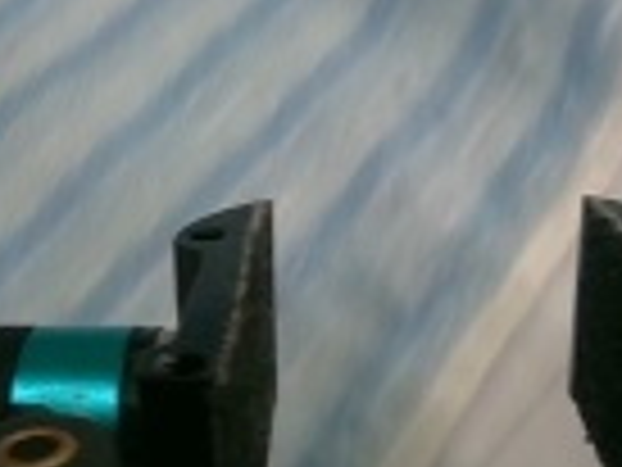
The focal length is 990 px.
Depth-wise, the point at (547, 319) exceeds the point at (619, 306) by 5.3 centimeters.
From the white hem at (547, 269) to the point at (510, 387) it is 2.2 centimeters.
Along the camera's viewing axis, the white hem at (547, 269) is 14.9 centimeters out.
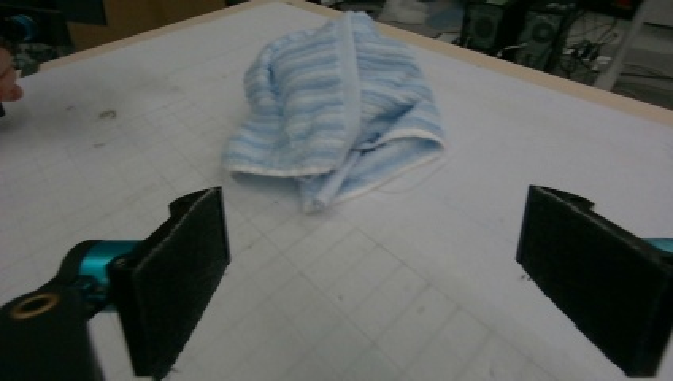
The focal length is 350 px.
From the point at (254, 83) to the towel at (334, 102) it is 7.4 centimeters.
Along the camera's viewing axis, the towel at (334, 102) is 24.3 centimeters out.
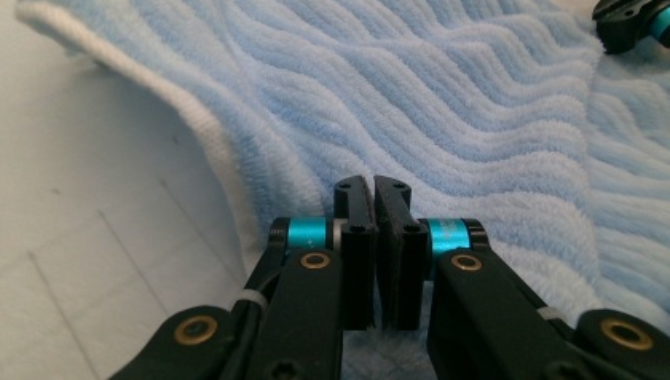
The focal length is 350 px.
From the cloth at (476, 101) to the point at (329, 32) it is 7.2 centimeters.
Along the camera's viewing axis, the cloth at (476, 101) is 15.2 centimeters out.
